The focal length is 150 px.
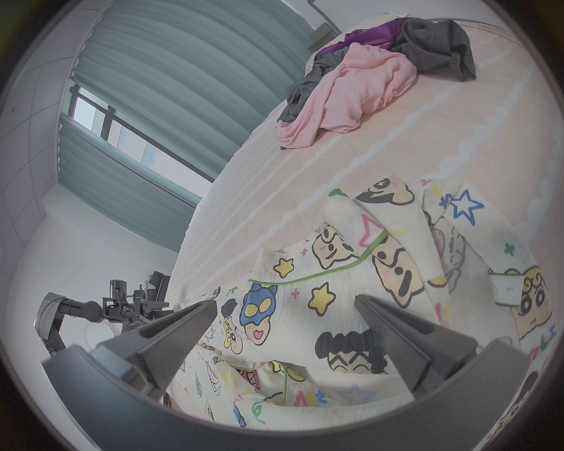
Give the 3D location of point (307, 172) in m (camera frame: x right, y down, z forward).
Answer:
(0.039, -0.079, 0.219)

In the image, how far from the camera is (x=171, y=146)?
1277 millimetres

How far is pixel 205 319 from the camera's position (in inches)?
2.95

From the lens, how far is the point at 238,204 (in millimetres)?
386

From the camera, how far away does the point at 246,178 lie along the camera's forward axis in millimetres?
455

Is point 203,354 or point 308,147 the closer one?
point 203,354

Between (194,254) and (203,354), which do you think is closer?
(203,354)

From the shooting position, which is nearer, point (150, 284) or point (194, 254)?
point (194, 254)

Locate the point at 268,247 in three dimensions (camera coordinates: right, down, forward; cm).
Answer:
(-1.7, 3.0, 19.9)

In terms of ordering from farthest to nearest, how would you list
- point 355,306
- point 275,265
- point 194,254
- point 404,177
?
point 194,254
point 275,265
point 404,177
point 355,306

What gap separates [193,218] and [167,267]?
162.6cm

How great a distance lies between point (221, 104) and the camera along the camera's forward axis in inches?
43.81

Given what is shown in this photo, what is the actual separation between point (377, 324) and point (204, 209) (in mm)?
952

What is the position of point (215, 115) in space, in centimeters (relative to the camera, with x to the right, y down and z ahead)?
(-62.5, -103.2, 117.3)

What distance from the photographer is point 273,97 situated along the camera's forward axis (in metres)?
1.143

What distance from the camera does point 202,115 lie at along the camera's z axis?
1.148m

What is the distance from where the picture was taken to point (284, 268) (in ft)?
0.491

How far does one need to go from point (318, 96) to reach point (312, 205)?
0.191 m

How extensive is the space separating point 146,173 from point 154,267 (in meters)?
1.481

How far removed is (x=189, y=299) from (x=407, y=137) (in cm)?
54.8

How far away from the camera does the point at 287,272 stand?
14.5 cm

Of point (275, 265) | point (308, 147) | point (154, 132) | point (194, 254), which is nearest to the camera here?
point (275, 265)

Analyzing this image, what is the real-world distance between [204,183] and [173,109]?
89.1 centimetres
